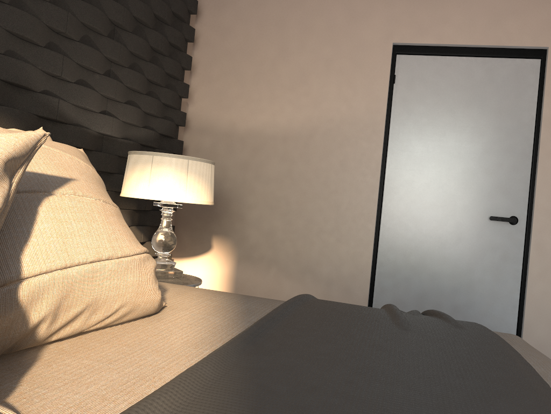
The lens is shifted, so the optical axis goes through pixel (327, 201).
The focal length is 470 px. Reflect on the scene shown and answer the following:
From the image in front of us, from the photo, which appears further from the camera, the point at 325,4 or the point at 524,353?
the point at 325,4

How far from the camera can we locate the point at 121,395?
67 cm

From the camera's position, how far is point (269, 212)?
3363 mm

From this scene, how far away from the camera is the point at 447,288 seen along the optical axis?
10.4 feet

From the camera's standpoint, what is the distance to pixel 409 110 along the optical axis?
325cm

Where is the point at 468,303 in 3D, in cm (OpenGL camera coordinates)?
(93, -67, -313)

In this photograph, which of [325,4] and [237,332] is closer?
[237,332]

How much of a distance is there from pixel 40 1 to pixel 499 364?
225cm

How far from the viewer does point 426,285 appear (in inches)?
125

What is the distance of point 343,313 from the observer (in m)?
1.28

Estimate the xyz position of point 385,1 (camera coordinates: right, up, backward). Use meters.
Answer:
(0.40, 1.38, -3.26)

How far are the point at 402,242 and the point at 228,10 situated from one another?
2103 mm

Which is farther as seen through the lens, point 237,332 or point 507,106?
point 507,106

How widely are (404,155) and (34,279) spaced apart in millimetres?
2712

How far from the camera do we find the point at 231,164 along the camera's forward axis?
343 cm

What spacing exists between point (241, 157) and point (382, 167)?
1.01 m

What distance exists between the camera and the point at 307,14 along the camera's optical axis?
3.36m

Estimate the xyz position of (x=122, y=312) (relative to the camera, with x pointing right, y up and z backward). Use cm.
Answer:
(-43, -23, -99)

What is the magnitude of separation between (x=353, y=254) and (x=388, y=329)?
2.08 meters

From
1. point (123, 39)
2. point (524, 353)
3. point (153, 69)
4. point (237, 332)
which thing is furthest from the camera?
point (153, 69)

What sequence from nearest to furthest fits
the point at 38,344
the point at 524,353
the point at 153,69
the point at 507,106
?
the point at 38,344 → the point at 524,353 → the point at 153,69 → the point at 507,106

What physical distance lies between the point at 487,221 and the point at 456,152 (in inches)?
19.6

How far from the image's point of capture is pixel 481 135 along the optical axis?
3.15 meters
